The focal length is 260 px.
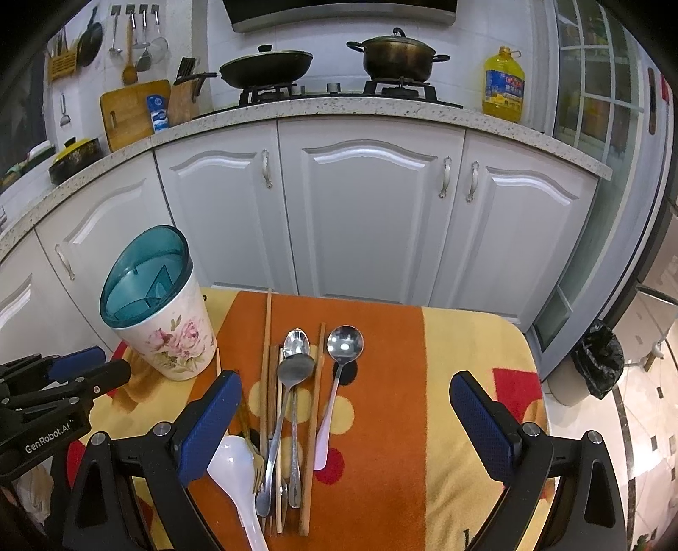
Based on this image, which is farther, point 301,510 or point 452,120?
point 452,120

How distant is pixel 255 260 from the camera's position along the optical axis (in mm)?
827

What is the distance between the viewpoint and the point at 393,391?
253 mm

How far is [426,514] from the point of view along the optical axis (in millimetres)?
158

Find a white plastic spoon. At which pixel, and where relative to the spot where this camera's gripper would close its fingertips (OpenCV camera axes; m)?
(231, 466), offset (-0.103, 0.117, 0.061)

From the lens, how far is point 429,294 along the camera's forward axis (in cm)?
80.2

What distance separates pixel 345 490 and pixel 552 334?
0.93 metres

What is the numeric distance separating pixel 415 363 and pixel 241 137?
2.123 ft

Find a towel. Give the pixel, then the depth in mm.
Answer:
(465, 360), 274 mm

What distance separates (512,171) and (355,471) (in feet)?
2.22

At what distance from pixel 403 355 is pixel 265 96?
0.90 metres

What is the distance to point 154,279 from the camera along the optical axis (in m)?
0.25

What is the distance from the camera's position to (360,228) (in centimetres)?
68.4

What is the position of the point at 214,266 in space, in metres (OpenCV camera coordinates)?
(-0.472, -0.127, 0.884)

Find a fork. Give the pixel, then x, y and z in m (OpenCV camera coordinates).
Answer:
(257, 462), at (-0.076, 0.146, 0.196)

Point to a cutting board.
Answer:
(131, 110)

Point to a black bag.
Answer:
[597, 360]

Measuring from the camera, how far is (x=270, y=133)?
1.725 ft

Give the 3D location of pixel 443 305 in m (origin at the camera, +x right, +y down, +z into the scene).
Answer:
(0.340, 0.016, 0.823)

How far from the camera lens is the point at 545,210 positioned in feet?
1.69

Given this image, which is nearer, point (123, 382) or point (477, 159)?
point (123, 382)

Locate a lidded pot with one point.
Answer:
(398, 57)

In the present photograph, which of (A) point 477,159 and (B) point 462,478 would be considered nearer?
(B) point 462,478
